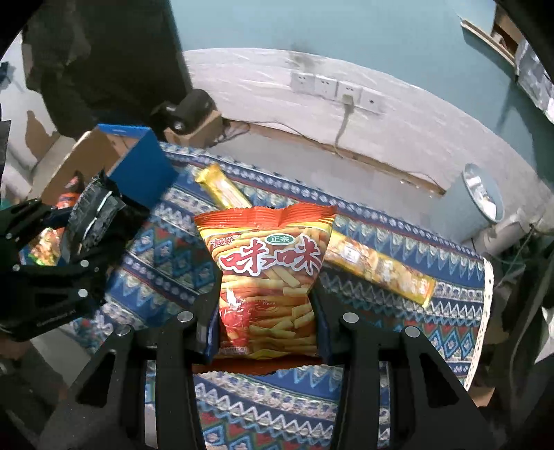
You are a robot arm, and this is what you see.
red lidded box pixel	Not found
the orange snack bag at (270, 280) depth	0.09 metres
